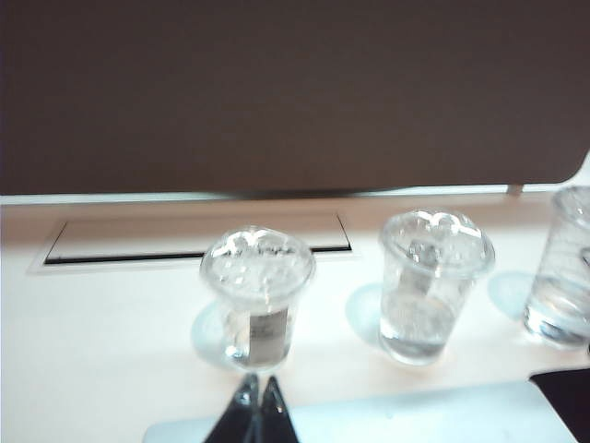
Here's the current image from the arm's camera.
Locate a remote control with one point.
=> I can't tell, because I don't see any remote control.
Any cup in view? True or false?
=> true
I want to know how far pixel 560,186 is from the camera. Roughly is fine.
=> about 77 centimeters
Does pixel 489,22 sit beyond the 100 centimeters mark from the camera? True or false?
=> false
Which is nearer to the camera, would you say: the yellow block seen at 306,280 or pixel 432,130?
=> I don't see the yellow block anywhere in the frame.
